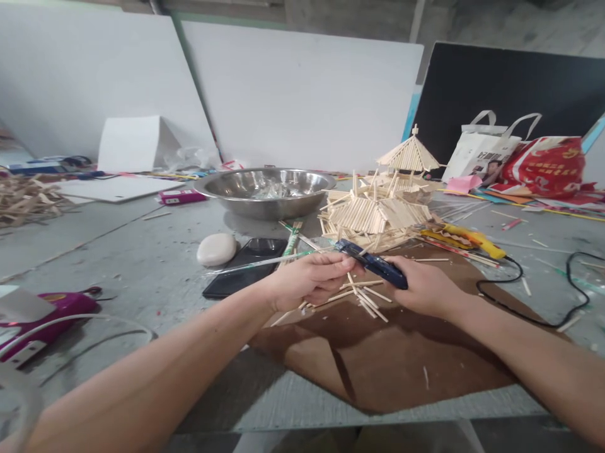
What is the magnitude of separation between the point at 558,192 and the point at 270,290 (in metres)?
1.042

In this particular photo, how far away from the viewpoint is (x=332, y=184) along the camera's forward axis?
0.514 m

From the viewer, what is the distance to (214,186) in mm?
534

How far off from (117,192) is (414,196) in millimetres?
839

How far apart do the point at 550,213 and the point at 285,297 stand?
88.4cm

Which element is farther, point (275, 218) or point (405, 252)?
point (275, 218)

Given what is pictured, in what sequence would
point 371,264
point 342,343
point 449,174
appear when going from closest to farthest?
point 371,264 → point 342,343 → point 449,174

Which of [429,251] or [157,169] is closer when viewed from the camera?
[429,251]

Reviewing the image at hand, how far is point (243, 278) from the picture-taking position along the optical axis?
355mm

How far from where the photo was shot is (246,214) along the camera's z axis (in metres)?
0.534

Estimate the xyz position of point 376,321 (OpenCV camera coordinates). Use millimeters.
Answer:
(97, 169, 252)

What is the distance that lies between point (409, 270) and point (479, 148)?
83.7 cm

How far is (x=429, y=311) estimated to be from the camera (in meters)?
0.193

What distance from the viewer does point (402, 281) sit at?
215mm

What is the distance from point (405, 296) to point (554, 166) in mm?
904

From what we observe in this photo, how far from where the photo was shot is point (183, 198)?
2.134 feet

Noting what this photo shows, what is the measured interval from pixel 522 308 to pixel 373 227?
0.277 meters

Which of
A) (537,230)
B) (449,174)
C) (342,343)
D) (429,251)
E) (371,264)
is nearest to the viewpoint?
(371,264)

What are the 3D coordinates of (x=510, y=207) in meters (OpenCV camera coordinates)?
(0.703, -0.085, 0.537)

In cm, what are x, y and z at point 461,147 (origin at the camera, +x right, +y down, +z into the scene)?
(65.0, -43.9, 69.4)

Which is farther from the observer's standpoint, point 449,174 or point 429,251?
point 449,174

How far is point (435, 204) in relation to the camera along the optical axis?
1.951 feet

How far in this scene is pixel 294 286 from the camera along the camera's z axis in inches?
8.29
